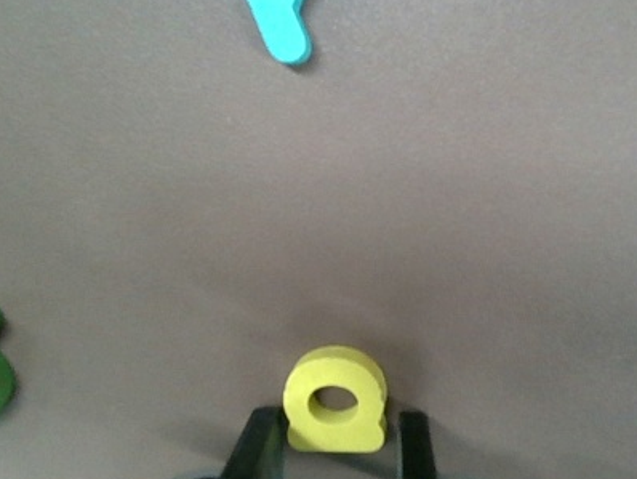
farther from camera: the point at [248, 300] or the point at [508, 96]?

The point at [248, 300]

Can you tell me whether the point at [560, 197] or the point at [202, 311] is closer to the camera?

The point at [560, 197]

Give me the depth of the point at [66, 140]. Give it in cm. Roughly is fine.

Approx. 15 cm

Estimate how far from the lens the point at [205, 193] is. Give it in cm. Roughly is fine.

Approx. 15 cm

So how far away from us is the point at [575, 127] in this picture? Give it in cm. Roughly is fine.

Approx. 13 cm

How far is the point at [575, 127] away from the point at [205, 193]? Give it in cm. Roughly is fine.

Approx. 9 cm

